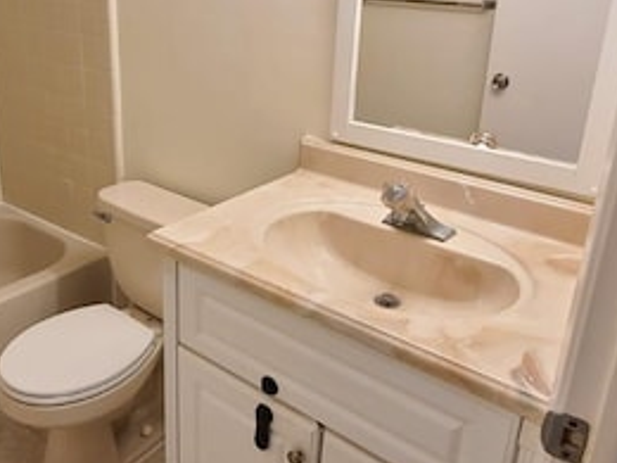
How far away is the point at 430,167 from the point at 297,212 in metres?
0.32

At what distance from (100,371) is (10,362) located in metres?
0.23

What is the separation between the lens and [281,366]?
3.73ft

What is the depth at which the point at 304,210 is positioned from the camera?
138cm

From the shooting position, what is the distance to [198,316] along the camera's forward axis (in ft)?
4.08

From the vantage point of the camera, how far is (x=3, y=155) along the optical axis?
8.04ft

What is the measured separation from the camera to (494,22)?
1318 mm

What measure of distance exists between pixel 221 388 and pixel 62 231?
136cm

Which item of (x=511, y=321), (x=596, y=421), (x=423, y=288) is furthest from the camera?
(x=423, y=288)

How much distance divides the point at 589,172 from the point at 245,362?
2.43 feet

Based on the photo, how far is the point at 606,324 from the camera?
0.62m

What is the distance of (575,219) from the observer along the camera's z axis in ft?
4.12

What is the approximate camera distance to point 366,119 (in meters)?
1.50

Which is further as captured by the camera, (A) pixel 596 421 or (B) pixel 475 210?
(B) pixel 475 210

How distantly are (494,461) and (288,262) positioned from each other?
465 millimetres

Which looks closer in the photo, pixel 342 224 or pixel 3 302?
pixel 342 224

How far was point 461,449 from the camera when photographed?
0.96 m

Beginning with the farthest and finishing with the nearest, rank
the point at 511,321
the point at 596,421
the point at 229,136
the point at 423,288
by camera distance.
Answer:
the point at 229,136, the point at 423,288, the point at 511,321, the point at 596,421

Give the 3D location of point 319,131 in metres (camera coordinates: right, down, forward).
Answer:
(0.02, -0.25, 1.57)

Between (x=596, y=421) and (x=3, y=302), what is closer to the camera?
(x=596, y=421)

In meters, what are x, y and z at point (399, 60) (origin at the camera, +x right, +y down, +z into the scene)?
(0.20, -0.39, 1.43)

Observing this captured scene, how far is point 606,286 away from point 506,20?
0.86 meters

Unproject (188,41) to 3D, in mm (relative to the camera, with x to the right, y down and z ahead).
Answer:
(-344, -539, 1722)
